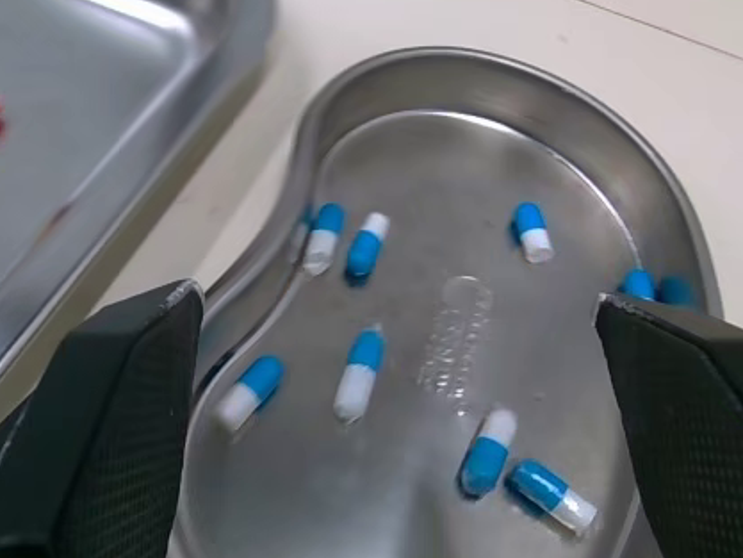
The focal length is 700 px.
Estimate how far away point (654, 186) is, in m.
0.19
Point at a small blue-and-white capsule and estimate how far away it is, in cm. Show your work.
Location: (262, 378)
Opposite edges: (224, 425), (278, 358)
Span in pixels = √((278 − 224)² + (425 − 358)²) = 86 px
True span ≈ 1.9 cm
Distance from the camera = focal length × true span ÷ span in pixels = 700 × 1.9 ÷ 86 = 15.5 cm
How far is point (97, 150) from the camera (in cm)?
19.6
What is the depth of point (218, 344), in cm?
15.8
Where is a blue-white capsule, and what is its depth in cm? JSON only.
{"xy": [366, 361], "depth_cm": 16.7}
